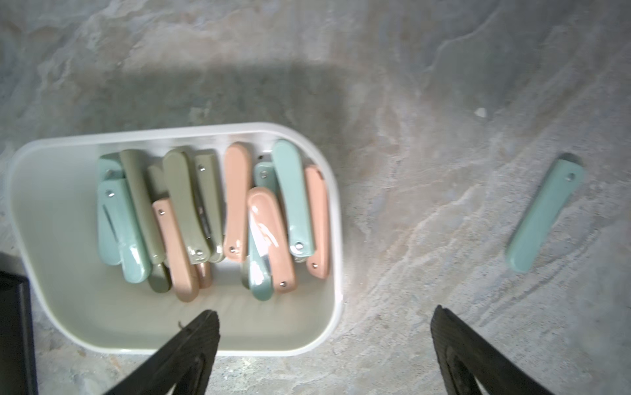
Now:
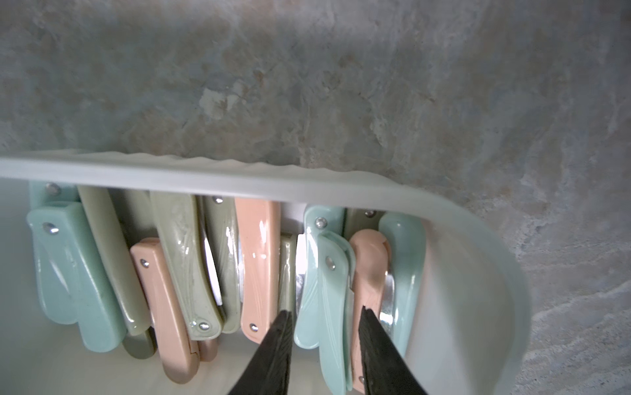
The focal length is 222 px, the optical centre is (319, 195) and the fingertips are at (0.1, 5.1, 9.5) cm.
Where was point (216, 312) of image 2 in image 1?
[206, 243]
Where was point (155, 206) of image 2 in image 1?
[166, 172]
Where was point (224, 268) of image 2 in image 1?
[209, 216]
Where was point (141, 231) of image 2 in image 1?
[158, 195]
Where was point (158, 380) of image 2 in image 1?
[172, 303]
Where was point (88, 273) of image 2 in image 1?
[128, 222]
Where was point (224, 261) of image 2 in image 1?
[209, 211]
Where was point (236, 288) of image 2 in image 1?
[218, 228]
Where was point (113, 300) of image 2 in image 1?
[143, 242]
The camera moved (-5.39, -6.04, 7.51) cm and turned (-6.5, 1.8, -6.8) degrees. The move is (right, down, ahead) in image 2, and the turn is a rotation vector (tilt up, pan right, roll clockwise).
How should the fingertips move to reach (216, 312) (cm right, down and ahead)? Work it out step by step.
Same point in image 1: (206, 243)
Lens distortion: small
Corrected for the turn = (206, 243) rotated by (6.5, -1.8, 6.8) degrees = (195, 204)
Parallax in y = 204 - 312 = -108 px
Pixels from centre = 204 - 195 = 9 px
Depth = (focal length × move down - pixels from centre × move ahead) / parallax = (222 × (-6.04) - 9 × 7.51) / (-108) = (-1340.88 - 67.59) / (-108) = -1408.47 / (-108) = 13.0 cm
Right of the camera ≈ -6.1 cm
Down from the camera ≈ 6.5 cm
Offset = (right, down, depth) - fingertips = (-6.1, 6.5, 13.0) - (0.1, 5.1, 9.5) = (-6.2, 1.4, 3.5) cm
Would closing now pinch that exact spot? no
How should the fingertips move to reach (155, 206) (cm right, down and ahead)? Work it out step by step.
Same point in image 1: (166, 172)
Lens distortion: small
Corrected for the turn = (166, 172) rotated by (6.5, -1.8, 6.8) degrees = (157, 126)
Parallax in y = 126 - 206 = -80 px
Pixels from centre = 126 - 195 = -69 px
Depth = (focal length × move down - pixels from centre × move ahead) / parallax = (222 × (-6.04) - (-69) × 7.51) / (-80) = (-1340.88 - (-518.19)) / (-80) = -822.69 / (-80) = 10.3 cm
Right of the camera = (x - centre x) × depth / focal length = (155 - 319) × 10.3 / 222 = -7.6 cm
Down from the camera = (y - centre y) × depth / focal length = (206 - 195) × 10.3 / 222 = 0.5 cm
Offset = (right, down, depth) - fingertips = (-7.6, 0.5, 10.3) - (0.1, 5.1, 9.5) = (-7.7, -4.6, 0.8) cm
Would closing now pinch that exact spot? no
